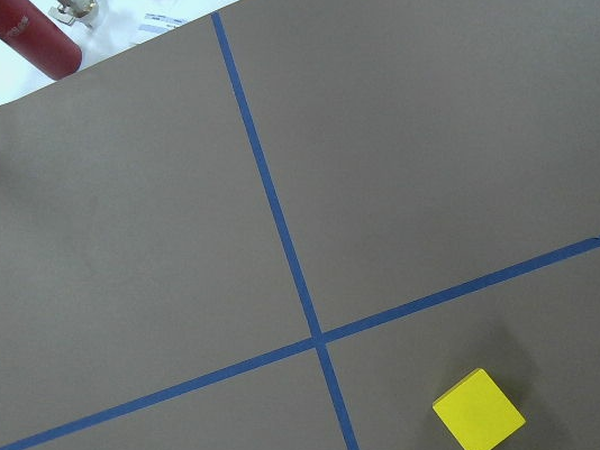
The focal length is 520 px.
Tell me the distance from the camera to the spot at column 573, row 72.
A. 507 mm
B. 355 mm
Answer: A
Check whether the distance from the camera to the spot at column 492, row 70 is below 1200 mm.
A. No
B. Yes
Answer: B
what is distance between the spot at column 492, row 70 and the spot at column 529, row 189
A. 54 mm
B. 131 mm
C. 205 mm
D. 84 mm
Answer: B
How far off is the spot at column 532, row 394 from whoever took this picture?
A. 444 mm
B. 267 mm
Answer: A
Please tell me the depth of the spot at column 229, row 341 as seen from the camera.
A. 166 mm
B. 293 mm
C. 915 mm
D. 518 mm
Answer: D
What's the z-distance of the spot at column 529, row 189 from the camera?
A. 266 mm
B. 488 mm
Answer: B
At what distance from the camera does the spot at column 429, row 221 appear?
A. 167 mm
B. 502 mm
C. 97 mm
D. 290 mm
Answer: B
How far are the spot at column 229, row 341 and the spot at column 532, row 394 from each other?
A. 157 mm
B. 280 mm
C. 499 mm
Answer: B
